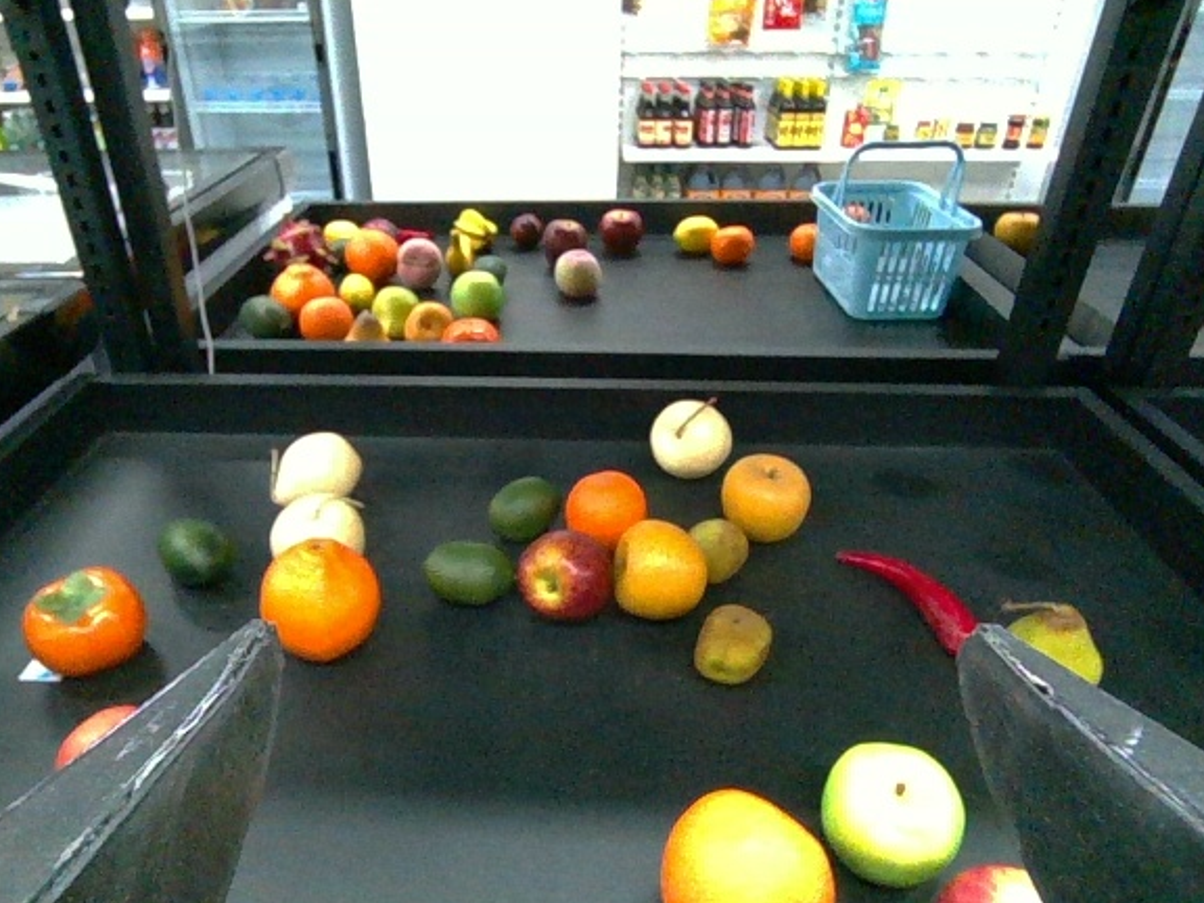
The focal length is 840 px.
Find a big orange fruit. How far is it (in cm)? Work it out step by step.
Pixel: (747, 876)
Edges: (661, 873), (830, 873)
Apparent span = 830 - 661 = 169 px
True span: about 9.4 cm
Depth = focal length * true span / apparent span = 840 * 9.4 / 169 = 46.7 cm
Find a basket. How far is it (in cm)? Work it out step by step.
Pixel: (891, 264)
Edges: (819, 233), (980, 228)
Apparent span = sqrt((980 - 819)^2 + (233 - 228)^2) = 161 px
True span: about 28.4 cm
Depth = focal length * true span / apparent span = 840 * 28.4 / 161 = 148.2 cm
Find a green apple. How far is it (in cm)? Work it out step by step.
Pixel: (891, 807)
Edges: (822, 815), (964, 815)
Apparent span = 964 - 822 = 142 px
True span: about 8.5 cm
Depth = focal length * true span / apparent span = 840 * 8.5 / 142 = 50.3 cm
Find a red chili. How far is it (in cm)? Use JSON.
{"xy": [943, 609], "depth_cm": 73.4}
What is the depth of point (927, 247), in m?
1.41
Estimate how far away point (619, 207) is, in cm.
199.2
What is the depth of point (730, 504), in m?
0.86
